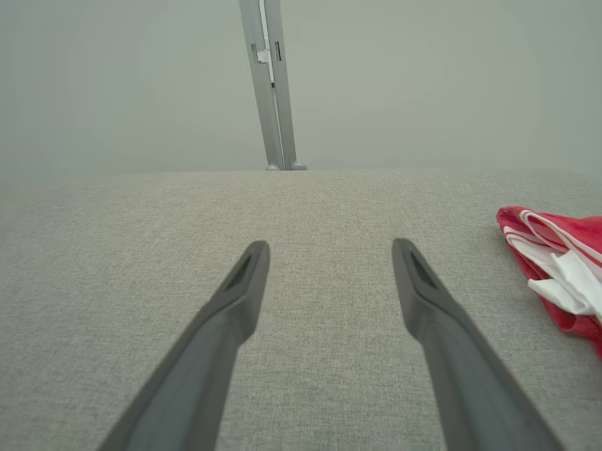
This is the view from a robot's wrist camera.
Operator: Work out which of the surface at (268,134) and the surface at (216,413) is closer to the camera.
Robot: The surface at (216,413).
Operator: The surface at (532,327) is how far from the camera?
Robot: 19.4cm.
Operator: What's the range from the camera to the surface at (599,315)?
Robot: 16.5cm.
